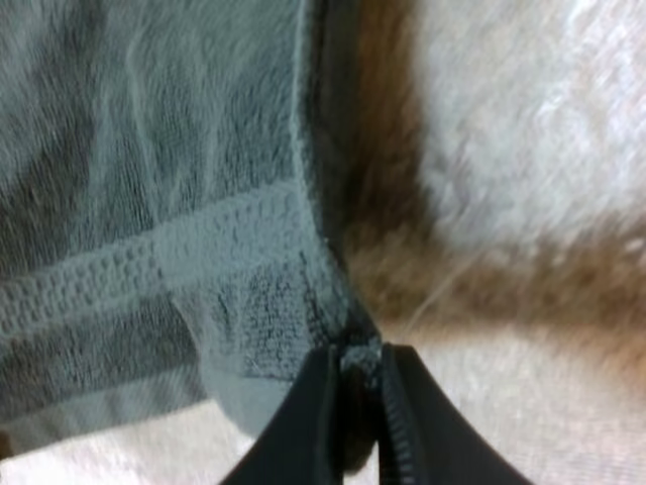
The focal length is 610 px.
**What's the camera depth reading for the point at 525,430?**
17.4 centimeters

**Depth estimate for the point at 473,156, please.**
16.4 centimeters

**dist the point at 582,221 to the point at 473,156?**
3.2 centimeters

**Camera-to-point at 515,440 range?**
17.6 centimeters

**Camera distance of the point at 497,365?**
17.5 centimeters

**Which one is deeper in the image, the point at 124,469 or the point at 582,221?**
the point at 124,469

